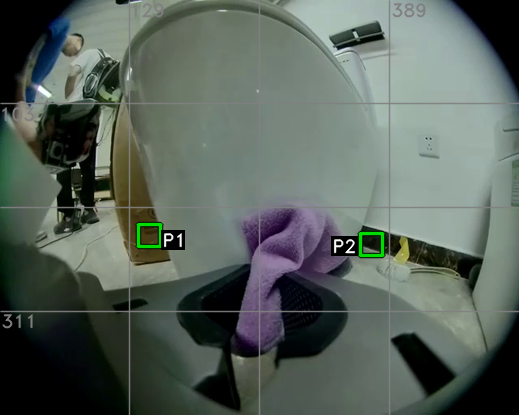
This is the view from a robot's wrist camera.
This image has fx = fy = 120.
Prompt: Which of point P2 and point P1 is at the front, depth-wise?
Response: point P1

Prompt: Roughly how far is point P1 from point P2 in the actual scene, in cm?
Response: 83.5

